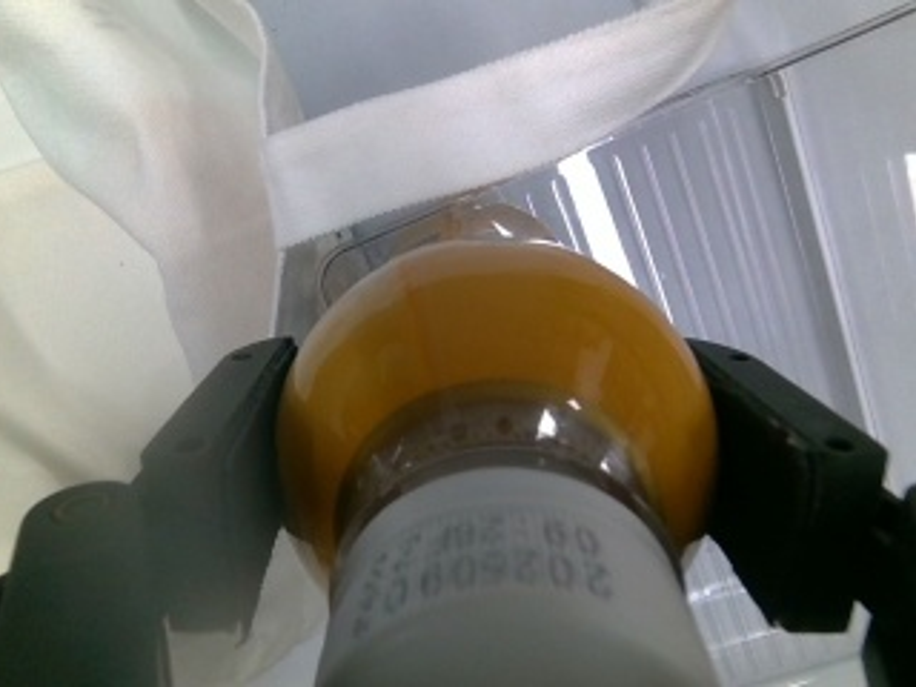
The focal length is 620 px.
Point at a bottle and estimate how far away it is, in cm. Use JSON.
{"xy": [499, 422], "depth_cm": 6.9}
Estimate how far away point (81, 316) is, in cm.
23.8
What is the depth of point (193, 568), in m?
0.070
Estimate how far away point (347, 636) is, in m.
0.051
